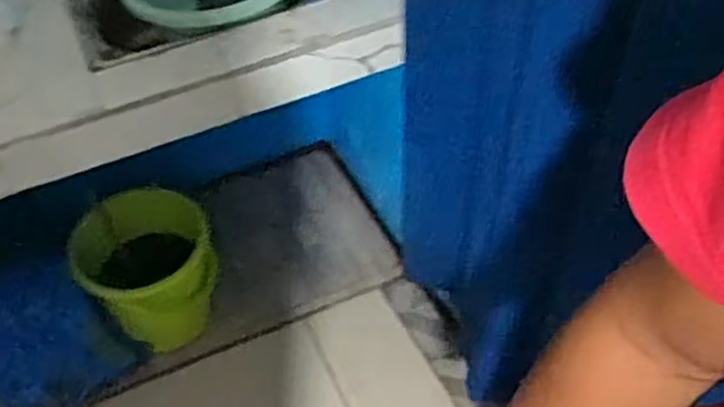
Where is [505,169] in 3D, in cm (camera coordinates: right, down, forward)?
(23.5, -5.6, 125.5)

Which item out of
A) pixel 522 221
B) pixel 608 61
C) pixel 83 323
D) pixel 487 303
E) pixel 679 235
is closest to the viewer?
pixel 679 235

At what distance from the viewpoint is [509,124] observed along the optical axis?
119.3 cm

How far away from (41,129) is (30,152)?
4.0 cm

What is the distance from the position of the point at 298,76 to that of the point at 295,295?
0.757 m

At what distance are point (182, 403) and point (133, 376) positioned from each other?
5.36 inches

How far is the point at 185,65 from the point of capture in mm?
1179

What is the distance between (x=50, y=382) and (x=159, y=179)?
0.571 m

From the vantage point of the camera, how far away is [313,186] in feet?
6.680

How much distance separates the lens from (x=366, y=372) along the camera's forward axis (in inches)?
67.93

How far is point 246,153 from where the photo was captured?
1.977m

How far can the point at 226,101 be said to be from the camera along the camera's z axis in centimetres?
124.0

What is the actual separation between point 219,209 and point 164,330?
0.378 metres

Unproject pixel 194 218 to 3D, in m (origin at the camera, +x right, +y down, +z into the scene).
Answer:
(-0.429, 0.038, 1.858)

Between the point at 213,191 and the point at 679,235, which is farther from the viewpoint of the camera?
the point at 213,191

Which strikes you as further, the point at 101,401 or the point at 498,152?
the point at 101,401

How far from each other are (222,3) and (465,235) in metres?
0.636

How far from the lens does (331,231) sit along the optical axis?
1.982m

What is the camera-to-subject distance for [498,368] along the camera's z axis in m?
1.521

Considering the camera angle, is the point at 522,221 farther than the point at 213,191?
No

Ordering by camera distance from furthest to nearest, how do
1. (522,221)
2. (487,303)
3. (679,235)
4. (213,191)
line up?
(213,191), (487,303), (522,221), (679,235)

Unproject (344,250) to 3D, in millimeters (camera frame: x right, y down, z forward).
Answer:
(-46, 124, 1938)

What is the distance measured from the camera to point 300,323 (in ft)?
6.053
